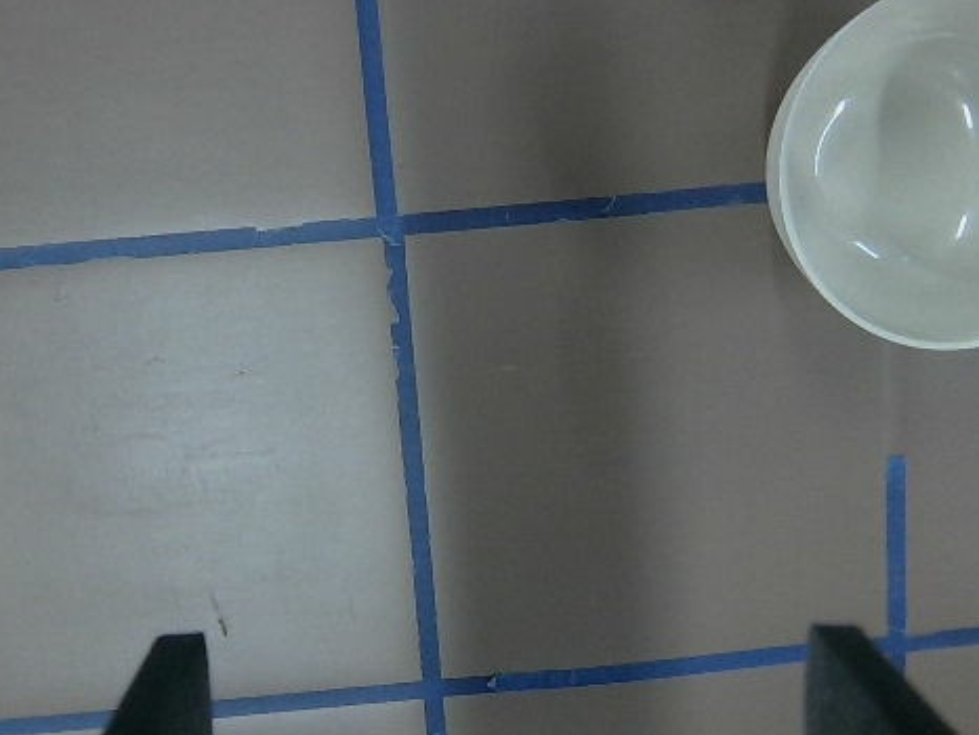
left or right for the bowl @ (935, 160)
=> Right
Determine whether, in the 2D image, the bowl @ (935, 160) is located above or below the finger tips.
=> Above
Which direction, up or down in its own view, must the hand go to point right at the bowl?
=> Up
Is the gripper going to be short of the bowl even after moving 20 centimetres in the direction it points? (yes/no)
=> Yes
